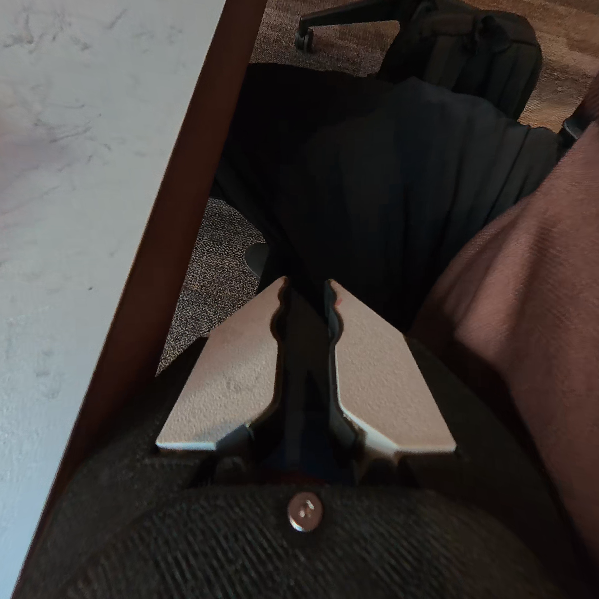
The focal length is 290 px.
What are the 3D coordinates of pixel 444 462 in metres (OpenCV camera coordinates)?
(0.031, 0.035, 0.059)

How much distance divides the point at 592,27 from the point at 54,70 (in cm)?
200.4

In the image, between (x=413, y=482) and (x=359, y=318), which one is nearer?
(x=413, y=482)

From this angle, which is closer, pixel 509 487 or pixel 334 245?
pixel 509 487

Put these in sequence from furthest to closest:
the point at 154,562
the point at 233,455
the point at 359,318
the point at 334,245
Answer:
the point at 334,245
the point at 359,318
the point at 233,455
the point at 154,562

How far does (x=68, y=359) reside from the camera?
0.064 meters

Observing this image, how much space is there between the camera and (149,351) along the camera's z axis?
86 mm

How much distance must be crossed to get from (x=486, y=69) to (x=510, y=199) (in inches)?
19.23

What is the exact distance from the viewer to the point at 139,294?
0.076 metres

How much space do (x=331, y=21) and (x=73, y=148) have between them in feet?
3.916

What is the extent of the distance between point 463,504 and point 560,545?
0.015m

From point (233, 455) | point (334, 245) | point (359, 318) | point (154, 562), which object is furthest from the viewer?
point (334, 245)

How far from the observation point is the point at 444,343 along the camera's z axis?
4.96 inches

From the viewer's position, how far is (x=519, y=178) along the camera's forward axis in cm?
19.7

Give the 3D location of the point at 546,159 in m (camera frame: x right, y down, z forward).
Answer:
(0.173, -0.098, 0.201)

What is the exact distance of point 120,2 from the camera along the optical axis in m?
0.096

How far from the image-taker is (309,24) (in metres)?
0.942

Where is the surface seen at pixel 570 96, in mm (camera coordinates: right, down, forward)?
(1022, -760, 1081)

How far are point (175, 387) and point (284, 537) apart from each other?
4.7 cm

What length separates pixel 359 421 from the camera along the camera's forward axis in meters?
0.067

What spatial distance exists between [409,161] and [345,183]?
0.047 m

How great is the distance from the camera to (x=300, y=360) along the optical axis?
163 millimetres

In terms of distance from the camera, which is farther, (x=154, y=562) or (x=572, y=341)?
(x=572, y=341)
